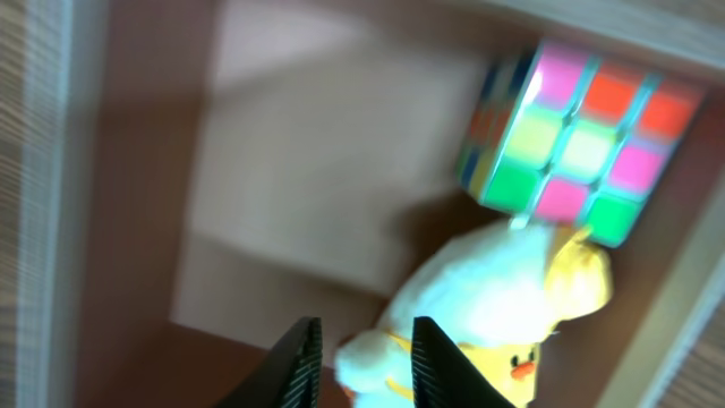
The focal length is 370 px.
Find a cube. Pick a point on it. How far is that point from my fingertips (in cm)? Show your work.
Where the fingertips would meet: pixel (358, 337), depth ≈ 9.5 cm
Cube: pixel (582, 118), depth ≈ 12.0 cm
Forward = object depth − fingertip depth = 12.0 − 9.5 = 2.5 cm
Right of the fingertips ≈ 7.4 cm
Down from the fingertips ≈ -6.3 cm
Total distance = √(forward² + right² + down²) = √(2.5² + 7.4² + (-6.3)²) = 10.0 cm
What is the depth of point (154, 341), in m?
0.203
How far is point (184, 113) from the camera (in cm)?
17.6
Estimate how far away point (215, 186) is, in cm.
19.5
